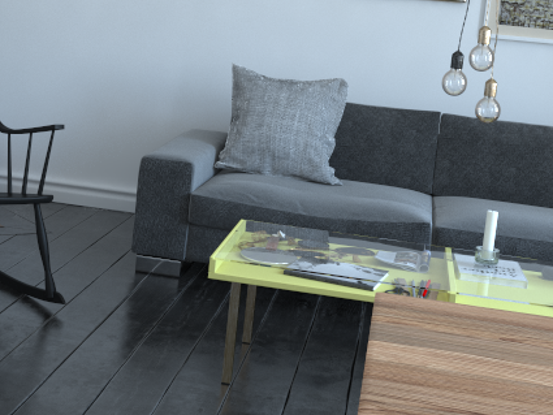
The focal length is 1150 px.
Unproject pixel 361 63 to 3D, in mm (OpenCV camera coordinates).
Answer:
(408, -701, 5554)

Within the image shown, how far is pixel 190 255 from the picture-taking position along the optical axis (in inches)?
182

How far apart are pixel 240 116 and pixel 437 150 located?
0.91m

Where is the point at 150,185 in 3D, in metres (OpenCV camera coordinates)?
(-0.51, -0.09, 4.59)

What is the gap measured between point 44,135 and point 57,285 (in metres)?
1.65

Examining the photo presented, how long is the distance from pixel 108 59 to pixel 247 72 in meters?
0.94

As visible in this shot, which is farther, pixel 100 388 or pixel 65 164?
pixel 65 164

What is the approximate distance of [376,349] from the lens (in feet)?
5.33

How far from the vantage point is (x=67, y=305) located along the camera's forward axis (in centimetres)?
411

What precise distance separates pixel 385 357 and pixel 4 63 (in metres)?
4.55

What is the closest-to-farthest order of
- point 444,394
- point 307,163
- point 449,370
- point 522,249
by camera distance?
point 444,394 → point 449,370 → point 522,249 → point 307,163

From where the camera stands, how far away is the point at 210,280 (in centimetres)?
469

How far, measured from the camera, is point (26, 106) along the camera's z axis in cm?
579

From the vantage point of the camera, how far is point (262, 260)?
1123 centimetres

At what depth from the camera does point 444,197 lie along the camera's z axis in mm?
5150

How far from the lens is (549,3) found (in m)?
5.40

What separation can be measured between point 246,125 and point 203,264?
63 cm

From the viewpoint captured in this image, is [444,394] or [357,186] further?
[357,186]

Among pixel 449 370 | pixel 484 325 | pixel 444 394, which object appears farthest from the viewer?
pixel 484 325

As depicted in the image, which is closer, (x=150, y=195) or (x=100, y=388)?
(x=100, y=388)

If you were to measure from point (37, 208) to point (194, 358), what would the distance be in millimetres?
814

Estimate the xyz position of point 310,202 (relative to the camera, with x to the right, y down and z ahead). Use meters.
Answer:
(0.13, -0.02, 4.62)

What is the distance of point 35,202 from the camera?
3.97 metres
